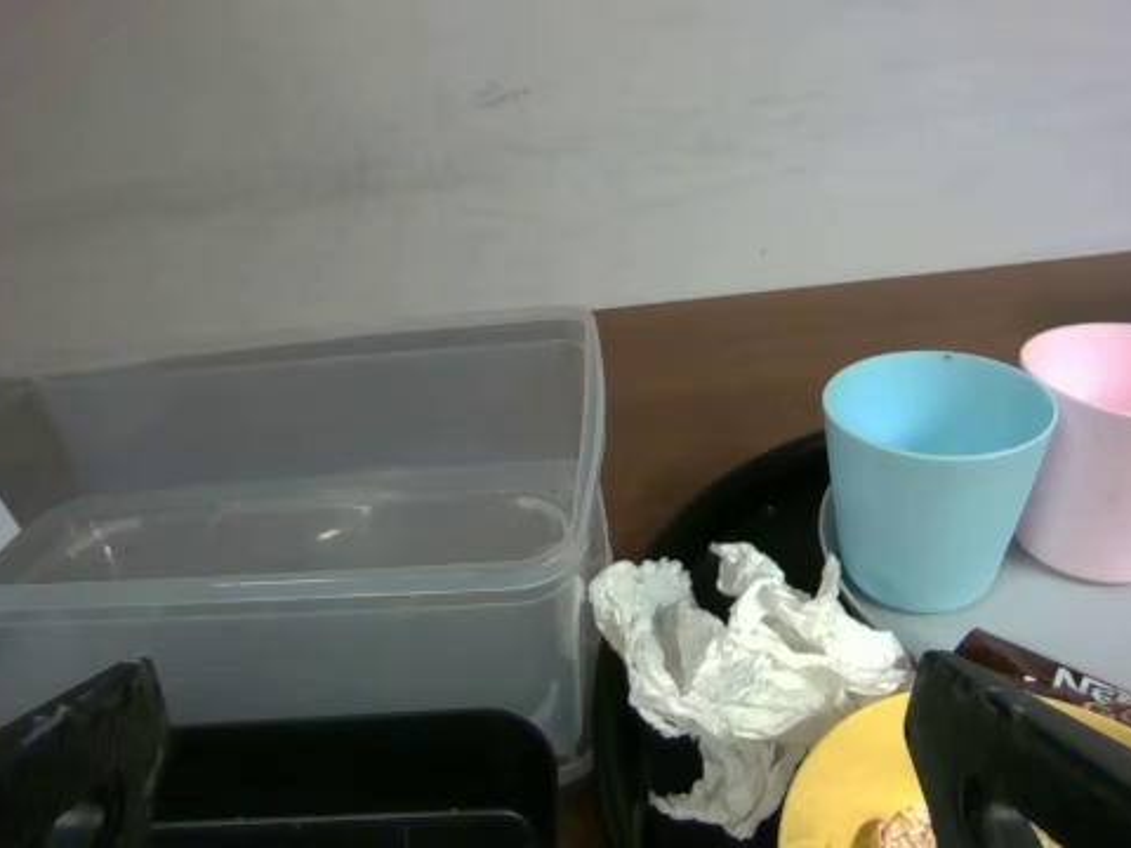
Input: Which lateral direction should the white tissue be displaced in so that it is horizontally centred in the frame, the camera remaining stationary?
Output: left
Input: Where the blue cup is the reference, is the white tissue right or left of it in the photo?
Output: left
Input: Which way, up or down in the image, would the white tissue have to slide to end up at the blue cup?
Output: up
